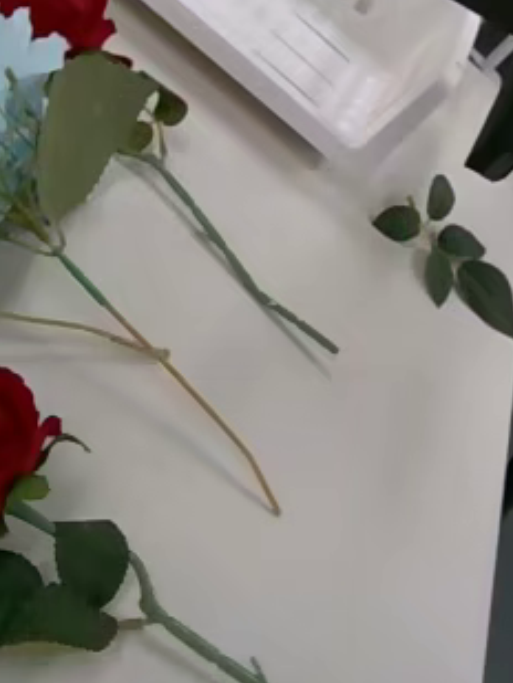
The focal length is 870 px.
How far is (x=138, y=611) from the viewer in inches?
15.41

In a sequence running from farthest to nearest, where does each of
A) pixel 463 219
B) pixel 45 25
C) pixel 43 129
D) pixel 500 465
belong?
pixel 463 219 > pixel 500 465 > pixel 45 25 > pixel 43 129

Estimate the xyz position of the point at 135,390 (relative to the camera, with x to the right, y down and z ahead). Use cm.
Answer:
(-6.1, 2.4, 45.2)

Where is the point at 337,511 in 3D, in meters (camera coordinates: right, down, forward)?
(0.045, 0.092, 0.489)

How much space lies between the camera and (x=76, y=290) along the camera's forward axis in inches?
18.23

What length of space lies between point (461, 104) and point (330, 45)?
7.79 inches

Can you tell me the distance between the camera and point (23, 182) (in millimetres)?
416

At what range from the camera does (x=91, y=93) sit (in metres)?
0.443

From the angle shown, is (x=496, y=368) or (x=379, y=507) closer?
(x=379, y=507)

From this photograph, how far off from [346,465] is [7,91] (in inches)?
10.97

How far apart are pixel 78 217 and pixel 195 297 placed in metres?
0.082

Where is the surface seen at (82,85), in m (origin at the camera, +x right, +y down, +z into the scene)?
(-0.088, -0.130, 0.432)

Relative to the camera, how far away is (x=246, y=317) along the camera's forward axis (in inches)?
20.83

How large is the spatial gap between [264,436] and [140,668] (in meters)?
0.146

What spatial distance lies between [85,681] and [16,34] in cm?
27.2

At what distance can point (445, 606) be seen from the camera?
19.68 inches

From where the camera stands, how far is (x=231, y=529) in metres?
0.442

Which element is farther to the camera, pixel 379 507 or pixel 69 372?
pixel 379 507

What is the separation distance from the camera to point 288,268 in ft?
1.893

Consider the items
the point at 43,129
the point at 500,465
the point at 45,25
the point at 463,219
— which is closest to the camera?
the point at 43,129

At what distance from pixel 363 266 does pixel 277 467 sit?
205 mm

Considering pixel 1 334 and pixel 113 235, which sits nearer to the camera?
pixel 1 334

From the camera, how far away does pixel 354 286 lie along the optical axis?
24.02 inches
